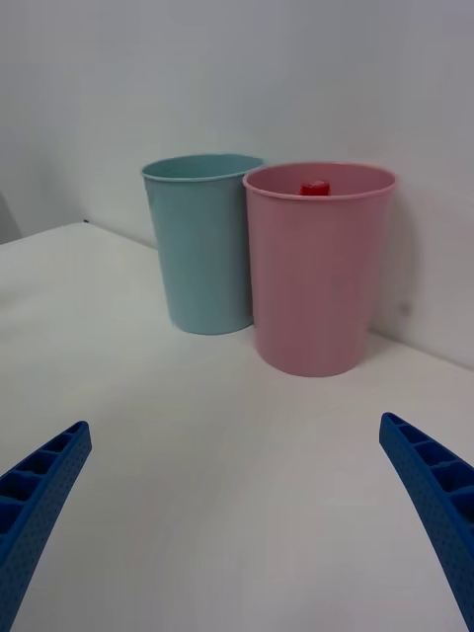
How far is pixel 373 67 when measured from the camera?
0.42m

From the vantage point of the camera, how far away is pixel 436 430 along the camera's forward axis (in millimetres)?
401

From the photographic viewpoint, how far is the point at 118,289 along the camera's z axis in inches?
27.90

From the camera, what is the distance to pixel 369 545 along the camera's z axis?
30.8 cm

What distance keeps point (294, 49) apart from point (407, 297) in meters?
0.34

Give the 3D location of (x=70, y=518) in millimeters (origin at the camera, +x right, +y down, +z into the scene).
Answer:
(-144, 177, 340)

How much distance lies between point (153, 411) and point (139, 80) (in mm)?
583

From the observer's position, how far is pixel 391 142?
436 millimetres

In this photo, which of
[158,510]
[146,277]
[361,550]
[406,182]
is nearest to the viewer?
[361,550]

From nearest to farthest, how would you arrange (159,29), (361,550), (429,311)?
1. (361,550)
2. (429,311)
3. (159,29)

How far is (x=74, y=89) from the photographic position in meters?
0.84

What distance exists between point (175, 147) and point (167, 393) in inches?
17.88

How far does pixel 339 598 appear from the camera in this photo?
0.911 feet

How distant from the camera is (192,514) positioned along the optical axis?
33.8cm

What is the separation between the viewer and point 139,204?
0.85 metres

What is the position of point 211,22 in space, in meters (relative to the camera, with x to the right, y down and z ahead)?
(-0.029, -0.411, 0.530)

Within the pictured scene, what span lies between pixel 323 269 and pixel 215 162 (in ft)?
0.92

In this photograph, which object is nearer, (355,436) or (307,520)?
(307,520)

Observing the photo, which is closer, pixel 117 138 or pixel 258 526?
pixel 258 526

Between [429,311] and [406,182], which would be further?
[429,311]

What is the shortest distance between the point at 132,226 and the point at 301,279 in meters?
0.61

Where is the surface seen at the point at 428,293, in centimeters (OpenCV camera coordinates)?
(24.2, -3.1, 47.9)

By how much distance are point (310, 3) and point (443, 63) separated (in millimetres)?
170
